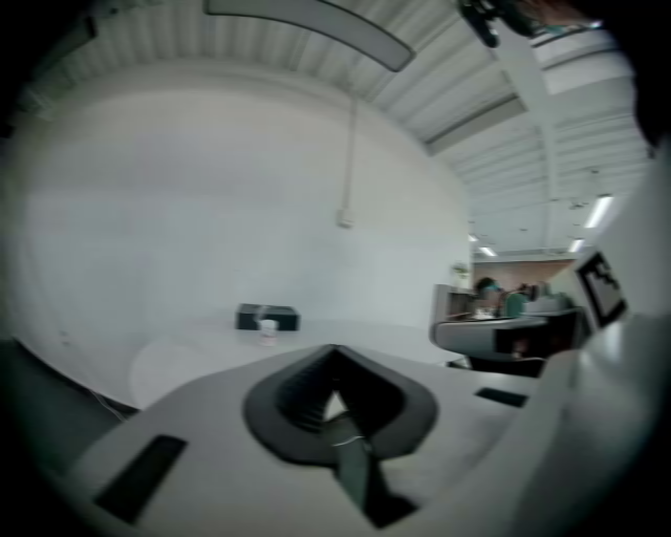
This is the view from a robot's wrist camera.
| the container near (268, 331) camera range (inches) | 17.1 |
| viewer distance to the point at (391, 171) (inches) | 42.9 |
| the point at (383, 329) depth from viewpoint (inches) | 30.6 |
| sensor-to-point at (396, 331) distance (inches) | 30.0 |
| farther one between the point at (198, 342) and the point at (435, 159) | point at (435, 159) |
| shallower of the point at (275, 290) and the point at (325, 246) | point at (275, 290) |
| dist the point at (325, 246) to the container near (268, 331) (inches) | 20.6 |
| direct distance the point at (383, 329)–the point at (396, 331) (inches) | 2.9 |
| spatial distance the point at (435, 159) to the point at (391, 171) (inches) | 39.3 |
